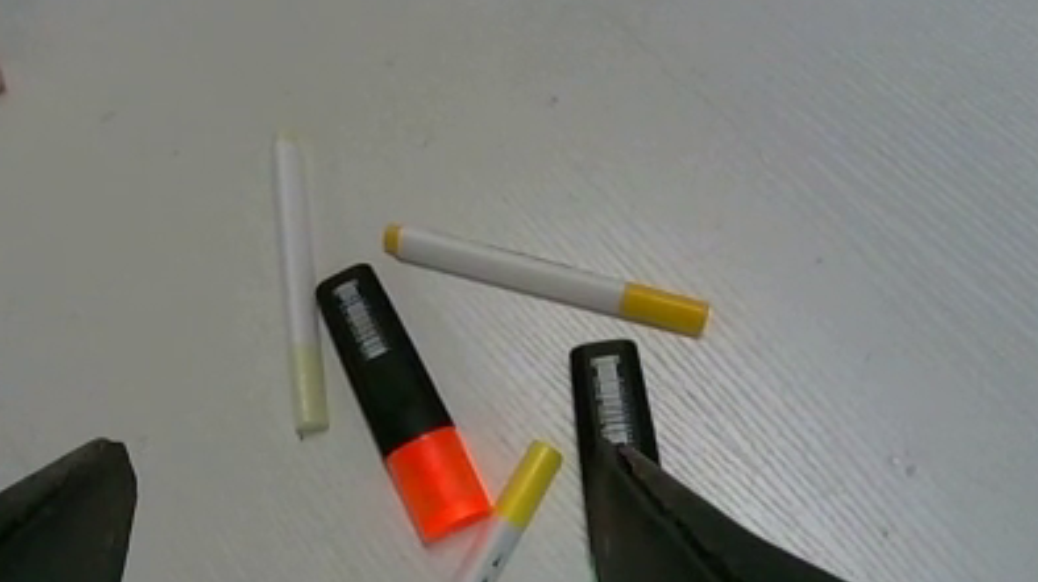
[request] Please work out how wide the orange-capped highlighter is. Use metres. Number only.
[reply] 0.026
[request] The orange-capped highlighter — real length (metres)? Number only.
[reply] 0.105
[request] What is the distance between the camera and the orange-capped highlighter (metres)? Number only.
[reply] 0.361
